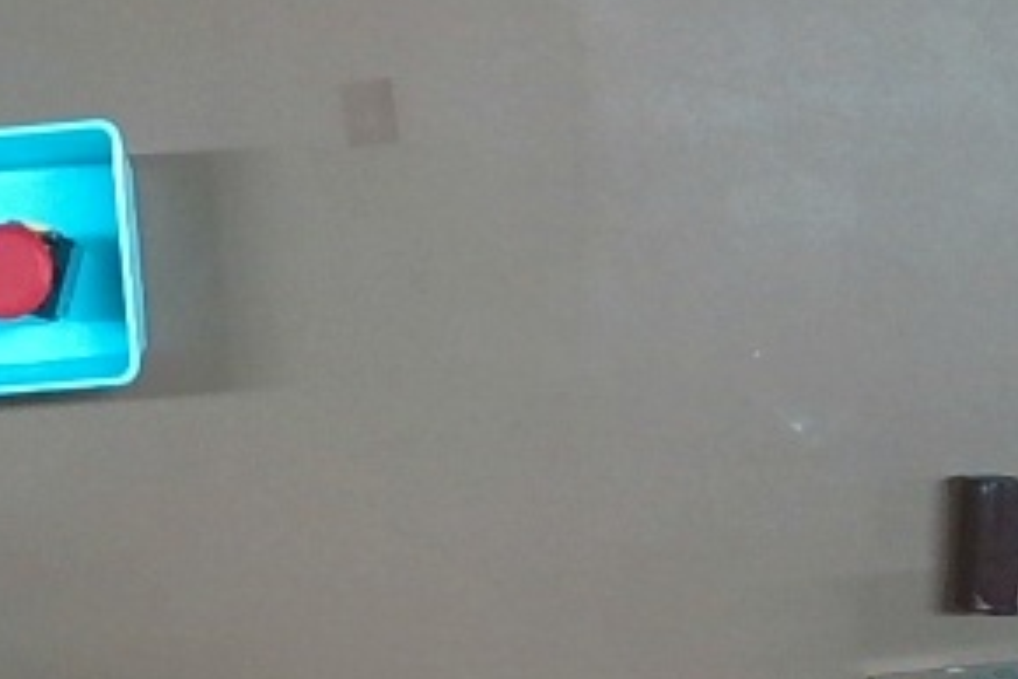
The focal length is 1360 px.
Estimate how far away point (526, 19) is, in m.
0.62
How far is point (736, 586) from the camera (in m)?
0.63
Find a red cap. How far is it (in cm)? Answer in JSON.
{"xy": [8, 264], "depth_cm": 54.3}
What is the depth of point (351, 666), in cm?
62.8
